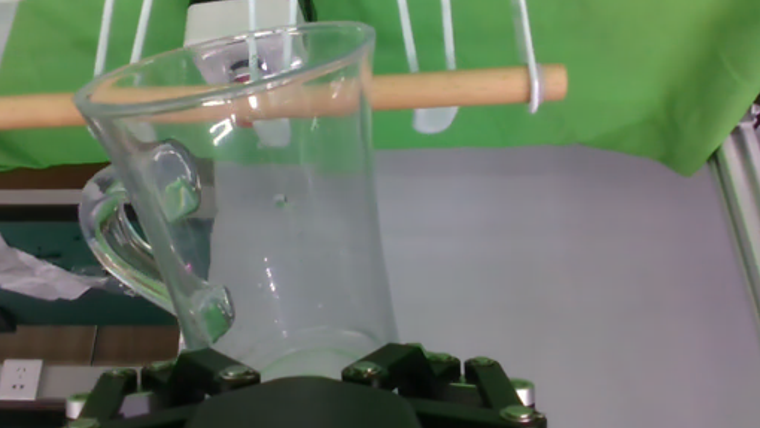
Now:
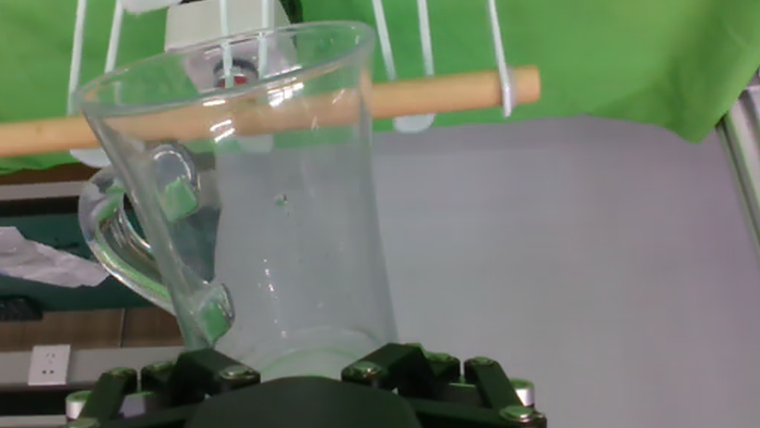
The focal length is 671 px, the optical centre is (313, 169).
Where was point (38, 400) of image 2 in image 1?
[3, 416]
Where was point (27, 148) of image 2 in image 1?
[59, 118]
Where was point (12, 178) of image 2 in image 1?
out of view
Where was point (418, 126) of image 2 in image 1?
[436, 124]
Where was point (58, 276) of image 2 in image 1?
[37, 287]
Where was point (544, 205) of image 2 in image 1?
[535, 233]
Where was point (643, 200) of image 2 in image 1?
[631, 234]
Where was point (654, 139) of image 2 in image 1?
[643, 175]
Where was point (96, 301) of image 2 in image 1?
[71, 316]
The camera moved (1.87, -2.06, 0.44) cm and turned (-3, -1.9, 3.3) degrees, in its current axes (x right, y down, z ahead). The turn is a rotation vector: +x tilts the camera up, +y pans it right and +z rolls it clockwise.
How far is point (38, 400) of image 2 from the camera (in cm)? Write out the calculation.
In image 1: (3, 416)
Lens distortion: small
Corrected for the turn = (3, 416) rotated by (3, 1.9, -3.3) degrees = (48, 390)
Parallax in x = 48 - 38 = 10 px
Pixels from centre = 48 - 313 = -265 px
Depth = (focal length * move right - pixels from centre * move ahead) / parallax = (671 * 1.87 - (-265) * 0.44) / 10 = (1254.77 - (-116.6)) / 10 = 1371.37 / 10 = 137.1 cm
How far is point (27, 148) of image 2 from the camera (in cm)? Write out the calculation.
In image 1: (59, 118)
Lens distortion: small
Corrected for the turn = (59, 118) rotated by (3, 1.9, -3.3) degrees = (79, 97)
Parallax in x = 79 - 27 = 52 px
Pixels from centre = 79 - 313 = -234 px
Depth = (focal length * move right - pixels from centre * move ahead) / parallax = (671 * 1.87 - (-234) * 0.44) / 52 = (1254.77 - (-102.96)) / 52 = 1357.73 / 52 = 26.1 cm
